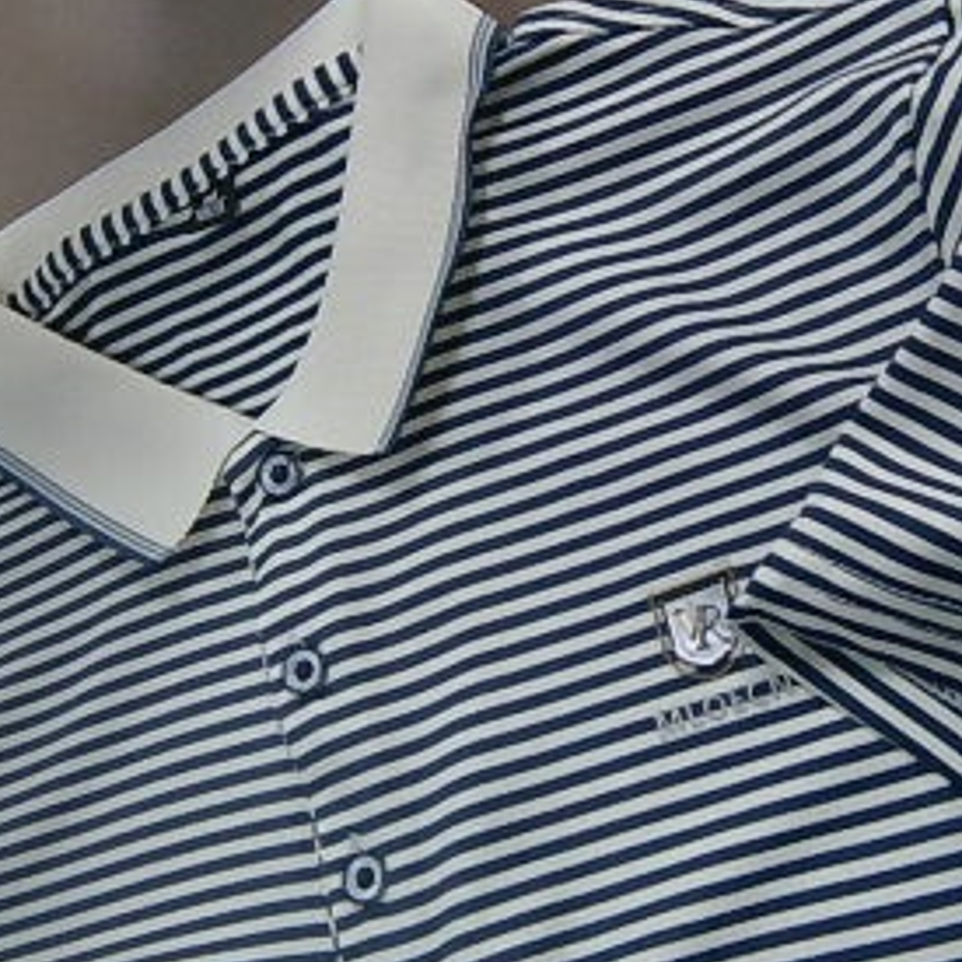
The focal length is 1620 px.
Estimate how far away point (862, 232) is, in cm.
35.2
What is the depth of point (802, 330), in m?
0.35
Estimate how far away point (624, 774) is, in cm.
34.7
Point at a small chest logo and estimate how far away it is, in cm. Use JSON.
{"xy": [697, 631], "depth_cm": 34.9}
